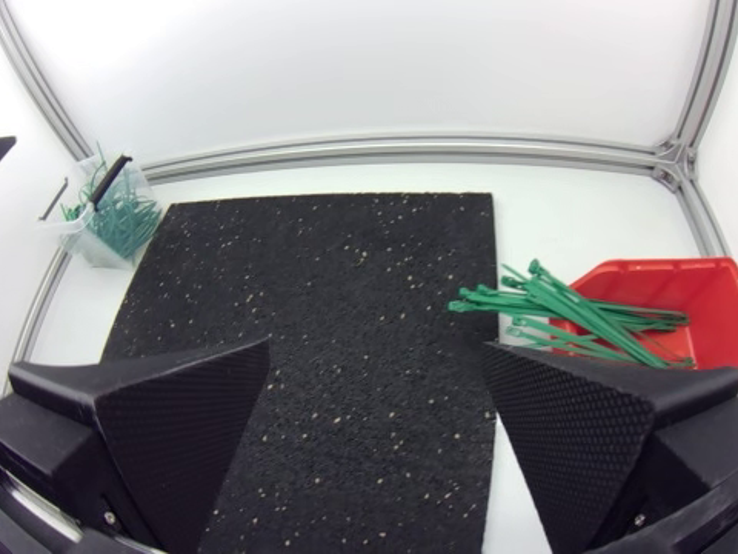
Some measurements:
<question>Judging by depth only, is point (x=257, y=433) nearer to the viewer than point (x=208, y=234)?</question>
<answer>yes</answer>
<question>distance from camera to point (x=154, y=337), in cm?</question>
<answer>45.7</answer>
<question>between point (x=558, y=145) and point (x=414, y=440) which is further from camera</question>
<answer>point (x=558, y=145)</answer>
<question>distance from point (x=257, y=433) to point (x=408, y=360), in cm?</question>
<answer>19.3</answer>
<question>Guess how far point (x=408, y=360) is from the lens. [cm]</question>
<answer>37.5</answer>
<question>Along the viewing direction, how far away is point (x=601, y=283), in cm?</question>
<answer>28.6</answer>
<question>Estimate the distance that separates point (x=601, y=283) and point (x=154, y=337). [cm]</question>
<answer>58.6</answer>
